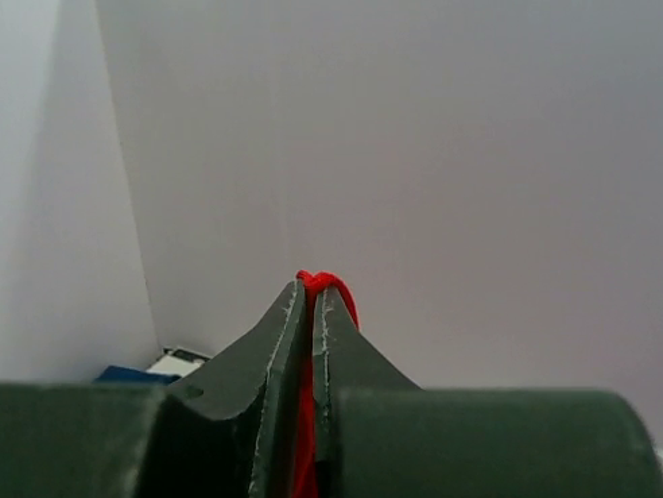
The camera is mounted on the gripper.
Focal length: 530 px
From where this photo was taken, how far away is the spot at pixel (217, 309)? Use mm.
1202 mm
What is the depth value of the spot at pixel (434, 296)? Use mm.
933 mm
Does the spot at pixel (194, 212) sit beyond the 2700 mm mark from the camera? Answer yes or no.
no
What's the range from the camera to the spot at pixel (165, 205)? Use mm.
1143 mm
Estimate the distance from the camera to the spot at pixel (231, 108). Use mm.
974 mm
